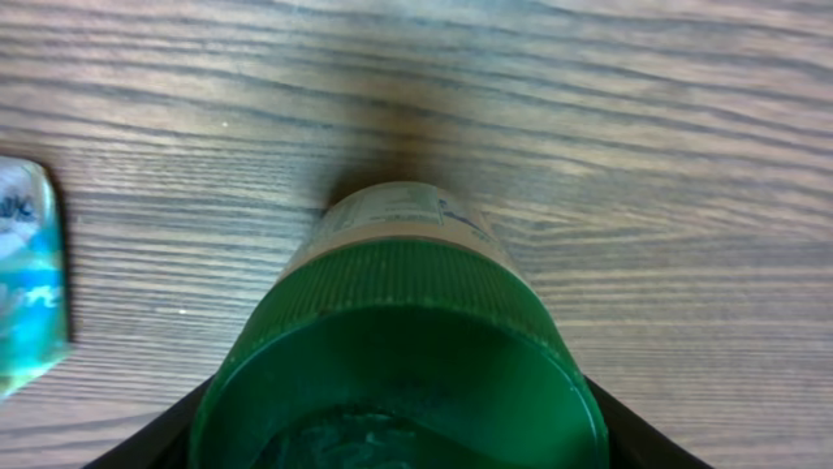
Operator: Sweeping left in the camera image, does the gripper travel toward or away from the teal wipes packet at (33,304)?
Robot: toward
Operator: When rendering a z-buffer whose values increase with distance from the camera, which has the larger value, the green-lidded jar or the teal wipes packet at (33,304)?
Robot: the teal wipes packet
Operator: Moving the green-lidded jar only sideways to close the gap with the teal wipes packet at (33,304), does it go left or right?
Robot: left
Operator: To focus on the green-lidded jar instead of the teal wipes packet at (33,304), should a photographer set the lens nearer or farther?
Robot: nearer
